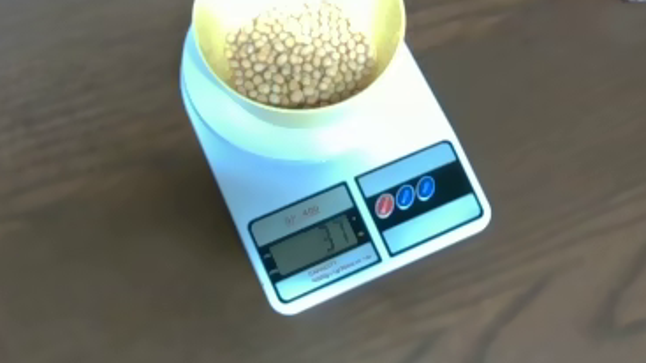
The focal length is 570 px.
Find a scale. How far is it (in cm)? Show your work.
Pixel: (356, 219)
Opposite edges: (219, 182), (430, 90)
Size in the image = √((430 − 219)² + (182 − 90)²) = 230 px
Actual size ≈ 14.9 cm
Depth = focal length × actual size / size in the image = 570 × 14.9 / 230 = 36.9 cm
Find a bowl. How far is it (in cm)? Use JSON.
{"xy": [298, 36], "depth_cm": 35.5}
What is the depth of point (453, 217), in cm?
36.0
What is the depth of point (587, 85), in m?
0.404
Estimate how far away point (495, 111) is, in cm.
39.7
